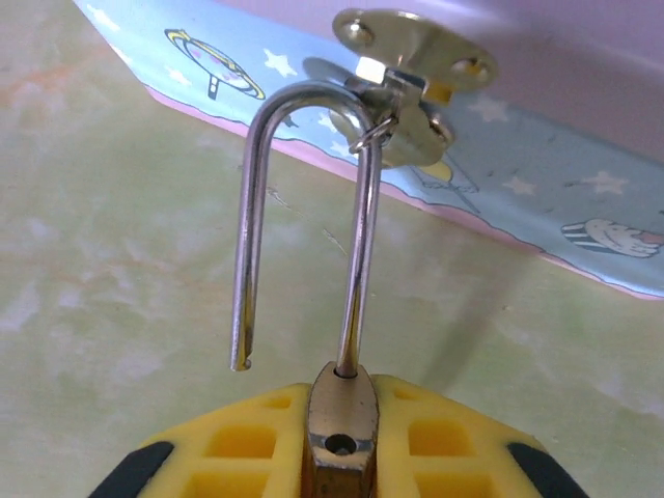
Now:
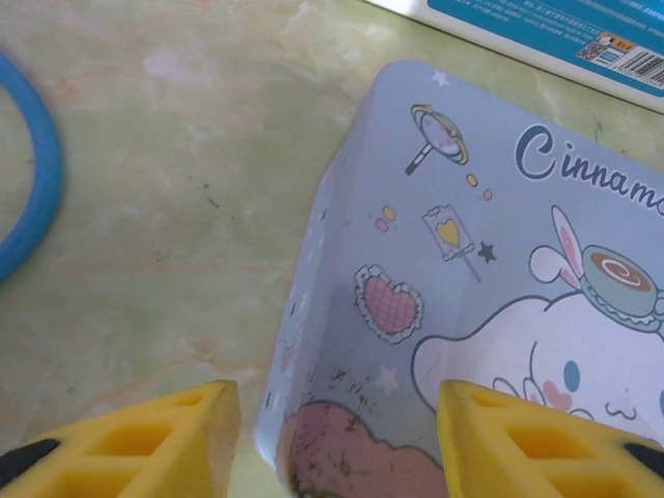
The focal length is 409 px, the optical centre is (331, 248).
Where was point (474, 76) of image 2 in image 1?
out of view
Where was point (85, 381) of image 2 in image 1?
[19, 62]
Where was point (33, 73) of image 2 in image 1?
out of view
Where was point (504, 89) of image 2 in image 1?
out of view
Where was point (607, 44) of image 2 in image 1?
out of view
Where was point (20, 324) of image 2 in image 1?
out of view
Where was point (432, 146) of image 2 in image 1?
moved
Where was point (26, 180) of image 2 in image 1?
out of view
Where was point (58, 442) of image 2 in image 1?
on the gripper
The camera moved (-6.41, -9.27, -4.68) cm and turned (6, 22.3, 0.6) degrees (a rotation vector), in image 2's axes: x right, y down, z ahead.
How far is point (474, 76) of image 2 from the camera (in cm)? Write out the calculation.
Match in image 1: out of view, so can't triangulate
Depth: about 24.6 cm
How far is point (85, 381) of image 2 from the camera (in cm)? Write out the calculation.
Match in image 1: (19, 62)
Lens distortion: small
Corrected for the turn = (19, 62) rotated by (-6, -22.3, -0.6) degrees = (-333, 33)
Shift in x = -333 - 85 = -418 px
Pixels from centre = -333 - 331 = -664 px
Depth = (focal length * move right - pixels from centre * move ahead) / shift = (409 * (-6.41) - (-664) * (-4.68)) / (-418) = (-2621.69 - 3107.52) / (-418) = -5729.21 / (-418) = 13.7 cm
